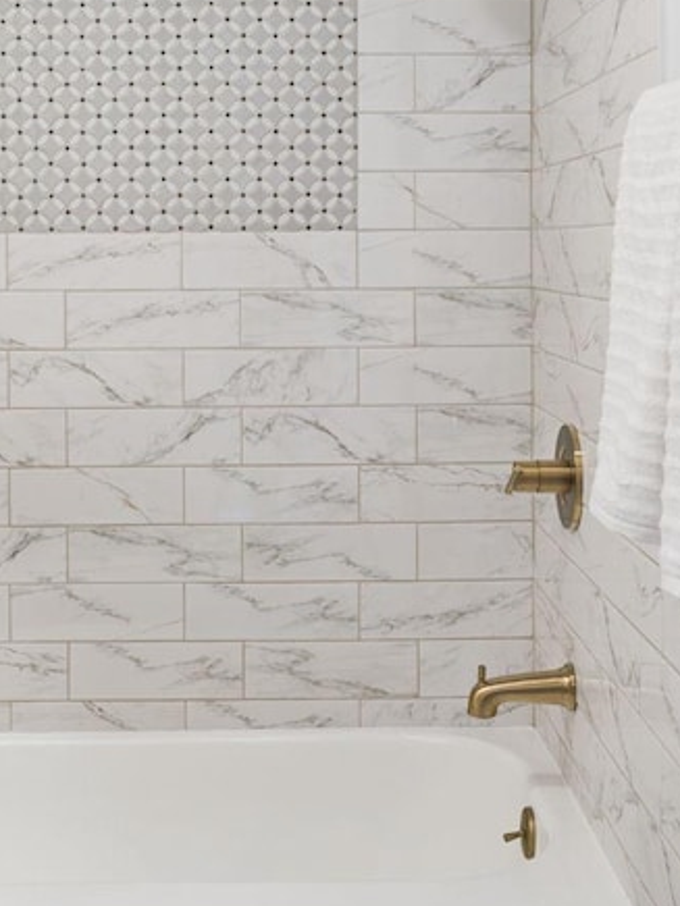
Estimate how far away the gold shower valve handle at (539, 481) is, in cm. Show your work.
Edges: (568, 425), (568, 531)
True size ≈ 18.8 cm
Size in the image = 531 − 425 = 106 px
Focal length ≈ 1430 px
Distance = focal length × true size / size in the image = 1430 × 18.8 / 106 = 253.6 cm
